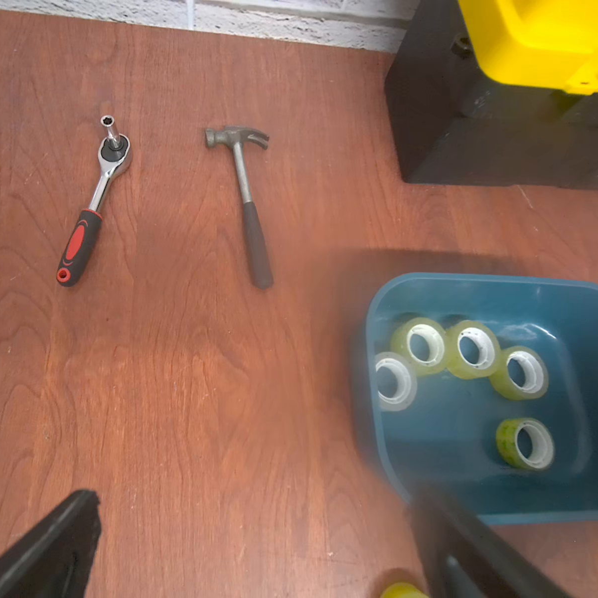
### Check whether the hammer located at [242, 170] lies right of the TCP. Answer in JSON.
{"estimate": false}

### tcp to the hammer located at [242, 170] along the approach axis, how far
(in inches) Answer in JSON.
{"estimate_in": 11.8}

